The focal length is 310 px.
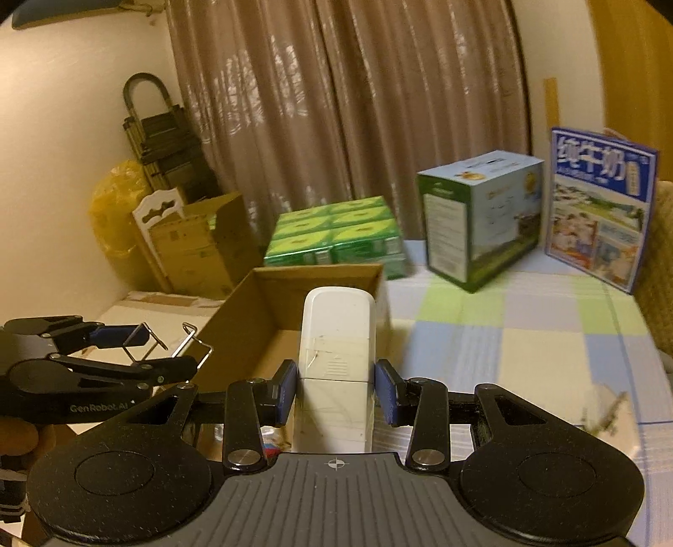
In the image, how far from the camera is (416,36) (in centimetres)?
100.4

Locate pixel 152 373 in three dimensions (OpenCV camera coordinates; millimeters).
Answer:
(-115, 52, 168)

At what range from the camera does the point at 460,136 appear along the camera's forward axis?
121.6cm

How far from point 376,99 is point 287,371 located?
145.0cm

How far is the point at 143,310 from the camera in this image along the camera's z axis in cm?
131.0

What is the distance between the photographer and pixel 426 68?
1089mm

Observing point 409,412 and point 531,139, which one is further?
point 531,139

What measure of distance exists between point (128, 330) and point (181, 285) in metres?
1.256

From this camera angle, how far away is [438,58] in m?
1.057

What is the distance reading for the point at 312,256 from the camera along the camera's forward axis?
589mm

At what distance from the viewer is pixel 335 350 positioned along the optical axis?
5.63 inches

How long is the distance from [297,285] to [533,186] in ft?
1.646

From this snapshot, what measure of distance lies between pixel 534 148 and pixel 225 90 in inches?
64.44

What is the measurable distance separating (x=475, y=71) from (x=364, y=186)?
2.579 ft

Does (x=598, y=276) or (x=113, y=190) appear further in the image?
(x=113, y=190)

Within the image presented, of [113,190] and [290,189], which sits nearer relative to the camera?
[113,190]

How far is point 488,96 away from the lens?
42.62 inches

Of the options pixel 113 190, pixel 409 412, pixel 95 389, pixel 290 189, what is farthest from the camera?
pixel 290 189

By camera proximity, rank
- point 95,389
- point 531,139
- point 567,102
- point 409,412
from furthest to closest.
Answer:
1. point 531,139
2. point 567,102
3. point 95,389
4. point 409,412

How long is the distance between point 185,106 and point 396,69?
1.366 metres

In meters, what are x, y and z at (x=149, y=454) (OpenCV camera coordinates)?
(-0.039, 0.035, 0.051)

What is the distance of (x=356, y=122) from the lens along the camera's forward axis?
4.279 feet

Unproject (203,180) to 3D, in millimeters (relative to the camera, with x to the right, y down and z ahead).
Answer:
(-857, -706, 1813)
